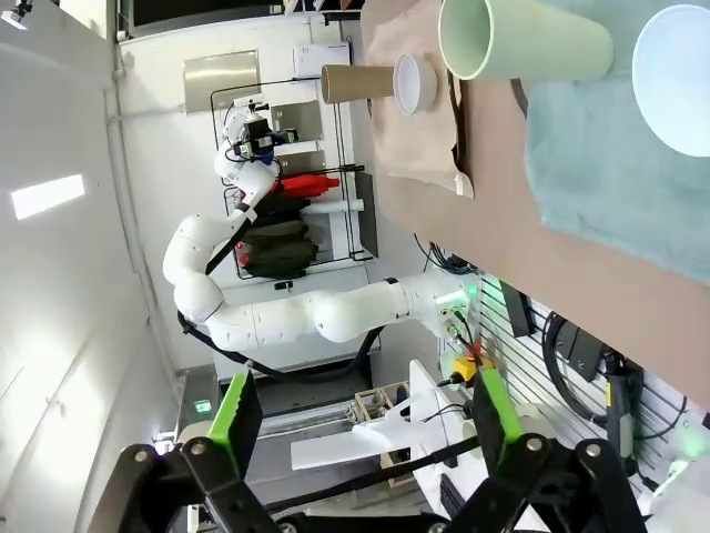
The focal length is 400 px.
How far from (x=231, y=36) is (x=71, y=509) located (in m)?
4.145

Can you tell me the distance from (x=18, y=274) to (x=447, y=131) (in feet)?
7.049

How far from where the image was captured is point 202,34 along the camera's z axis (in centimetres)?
334.7

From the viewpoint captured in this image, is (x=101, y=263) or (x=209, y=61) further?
(x=209, y=61)

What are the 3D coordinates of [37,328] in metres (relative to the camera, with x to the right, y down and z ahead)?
(-1.746, 0.288, 1.666)

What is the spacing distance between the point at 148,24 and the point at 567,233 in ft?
14.498

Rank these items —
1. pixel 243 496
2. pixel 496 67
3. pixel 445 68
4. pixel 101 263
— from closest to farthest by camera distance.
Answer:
pixel 243 496
pixel 496 67
pixel 445 68
pixel 101 263

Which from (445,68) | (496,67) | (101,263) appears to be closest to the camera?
(496,67)

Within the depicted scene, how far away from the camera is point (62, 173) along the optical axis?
2172mm

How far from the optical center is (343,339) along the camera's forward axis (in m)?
0.928

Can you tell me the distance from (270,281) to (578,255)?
406.0 centimetres

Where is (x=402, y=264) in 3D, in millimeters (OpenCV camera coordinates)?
(362, -86, 3487)

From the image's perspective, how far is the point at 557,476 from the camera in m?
0.085

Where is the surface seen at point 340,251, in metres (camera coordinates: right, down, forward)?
(-0.225, -0.257, 4.441)

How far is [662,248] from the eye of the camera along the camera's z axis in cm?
29.8

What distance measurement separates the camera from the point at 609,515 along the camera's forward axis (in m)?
0.068

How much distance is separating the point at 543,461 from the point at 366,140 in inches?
155.71

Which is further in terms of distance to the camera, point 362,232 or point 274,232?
point 362,232

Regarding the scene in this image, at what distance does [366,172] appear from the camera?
397.9 cm

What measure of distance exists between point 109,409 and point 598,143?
9.887 feet

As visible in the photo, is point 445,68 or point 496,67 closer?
point 496,67

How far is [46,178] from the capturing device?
6.330 feet

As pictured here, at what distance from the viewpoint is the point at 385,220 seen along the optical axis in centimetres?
370.7
